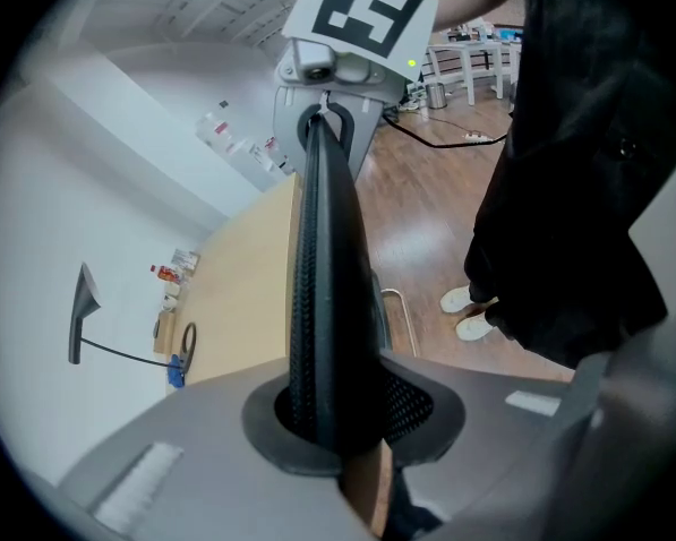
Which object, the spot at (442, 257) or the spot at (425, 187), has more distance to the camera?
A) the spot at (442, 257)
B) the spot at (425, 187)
B
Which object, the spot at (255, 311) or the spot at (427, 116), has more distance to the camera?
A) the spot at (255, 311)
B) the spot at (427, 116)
B
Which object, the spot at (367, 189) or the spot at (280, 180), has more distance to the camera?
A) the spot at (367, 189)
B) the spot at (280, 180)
B
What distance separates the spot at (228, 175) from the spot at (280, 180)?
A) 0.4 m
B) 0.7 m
B
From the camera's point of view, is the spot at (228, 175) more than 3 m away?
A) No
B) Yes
A
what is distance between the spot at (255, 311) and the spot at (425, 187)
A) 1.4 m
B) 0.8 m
A
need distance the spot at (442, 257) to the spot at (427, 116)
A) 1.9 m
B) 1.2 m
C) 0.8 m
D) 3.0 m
A
